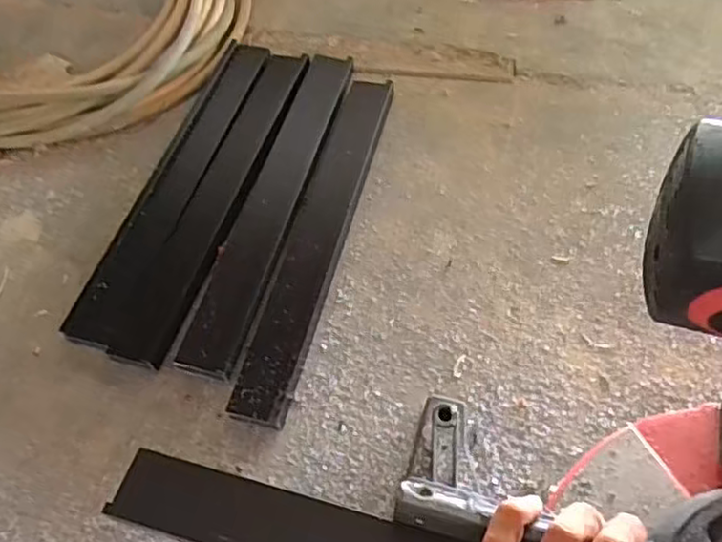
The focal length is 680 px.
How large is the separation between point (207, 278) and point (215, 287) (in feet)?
0.047

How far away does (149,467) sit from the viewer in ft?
1.450

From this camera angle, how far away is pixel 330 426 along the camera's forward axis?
0.533 meters

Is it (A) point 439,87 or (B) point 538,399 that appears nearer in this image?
(B) point 538,399

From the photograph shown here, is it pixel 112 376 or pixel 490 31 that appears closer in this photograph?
pixel 112 376

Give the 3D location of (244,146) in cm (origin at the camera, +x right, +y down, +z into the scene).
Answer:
(-11.4, -12.3, 67.0)

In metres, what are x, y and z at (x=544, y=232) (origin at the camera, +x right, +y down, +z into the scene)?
(0.168, -0.035, 0.621)

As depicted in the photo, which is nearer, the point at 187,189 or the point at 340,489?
the point at 340,489

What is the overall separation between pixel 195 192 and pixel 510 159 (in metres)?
0.308

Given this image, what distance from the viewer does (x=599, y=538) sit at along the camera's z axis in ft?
1.094

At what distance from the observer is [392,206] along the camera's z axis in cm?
64.7

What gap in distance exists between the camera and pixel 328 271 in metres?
0.601

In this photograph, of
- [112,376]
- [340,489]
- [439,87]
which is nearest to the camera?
[340,489]

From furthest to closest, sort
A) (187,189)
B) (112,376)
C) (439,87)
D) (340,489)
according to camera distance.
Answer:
(439,87) > (187,189) > (112,376) > (340,489)

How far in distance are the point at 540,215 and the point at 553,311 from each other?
0.337ft

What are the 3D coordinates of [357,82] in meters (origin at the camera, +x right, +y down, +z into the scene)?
(-0.003, -0.196, 0.707)

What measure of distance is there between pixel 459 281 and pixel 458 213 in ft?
0.250

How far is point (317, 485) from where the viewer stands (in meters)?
0.507

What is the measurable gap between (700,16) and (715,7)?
27mm

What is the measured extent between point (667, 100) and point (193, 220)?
19.45 inches

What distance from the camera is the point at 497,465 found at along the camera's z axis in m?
0.505

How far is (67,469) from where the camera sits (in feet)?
1.702

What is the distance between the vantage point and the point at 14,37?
0.822 meters
